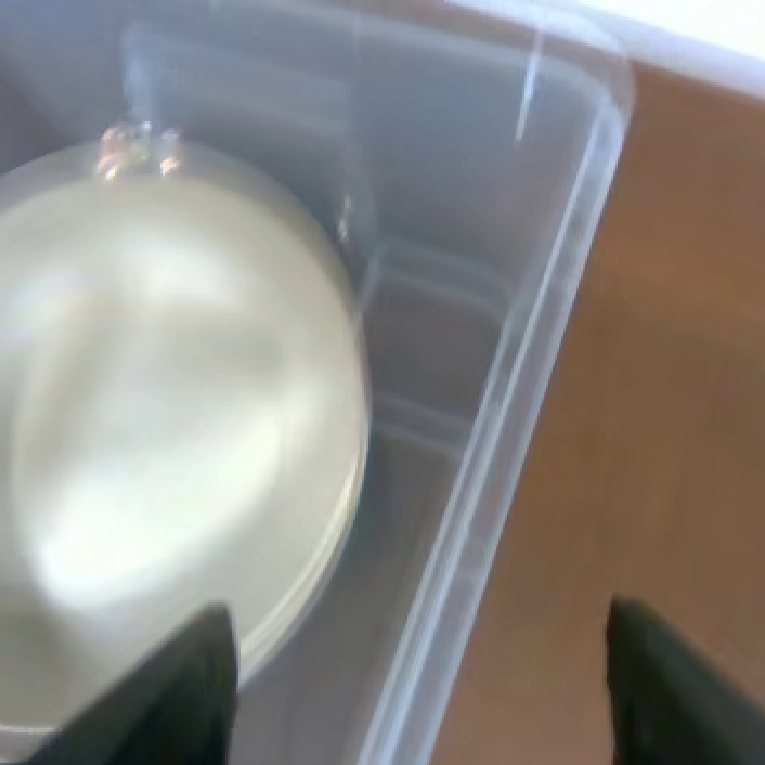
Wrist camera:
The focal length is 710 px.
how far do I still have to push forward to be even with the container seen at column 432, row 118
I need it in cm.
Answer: Roughly 18.0 cm ahead of the tips.
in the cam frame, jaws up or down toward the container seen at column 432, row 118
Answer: Shift up, then it points at the container seen at column 432, row 118.
